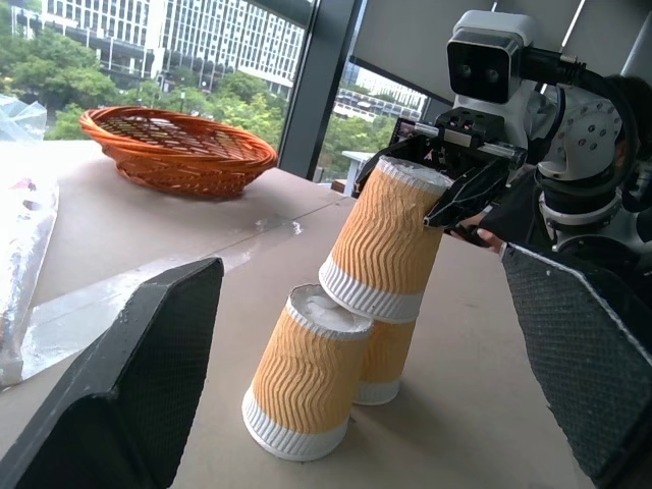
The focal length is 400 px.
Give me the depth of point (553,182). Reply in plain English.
Roughly 34.5 centimetres.
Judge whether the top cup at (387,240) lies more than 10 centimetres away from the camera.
yes
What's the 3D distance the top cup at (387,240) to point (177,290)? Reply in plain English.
It's about 16.4 centimetres.
